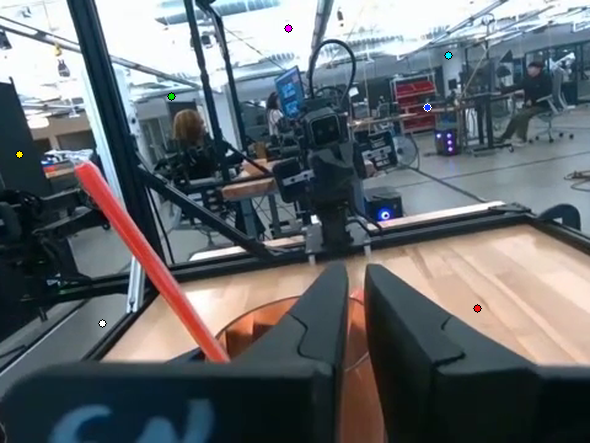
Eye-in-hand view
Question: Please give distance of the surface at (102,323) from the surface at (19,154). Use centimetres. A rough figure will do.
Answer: 262

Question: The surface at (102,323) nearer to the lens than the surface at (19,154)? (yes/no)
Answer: yes

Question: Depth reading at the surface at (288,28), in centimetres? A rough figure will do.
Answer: 487

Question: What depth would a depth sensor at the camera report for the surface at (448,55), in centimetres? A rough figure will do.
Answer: 540

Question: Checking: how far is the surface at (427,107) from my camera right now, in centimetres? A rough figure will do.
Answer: 552

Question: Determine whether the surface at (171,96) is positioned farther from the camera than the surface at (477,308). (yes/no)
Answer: yes

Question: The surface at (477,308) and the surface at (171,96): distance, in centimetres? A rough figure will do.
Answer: 510

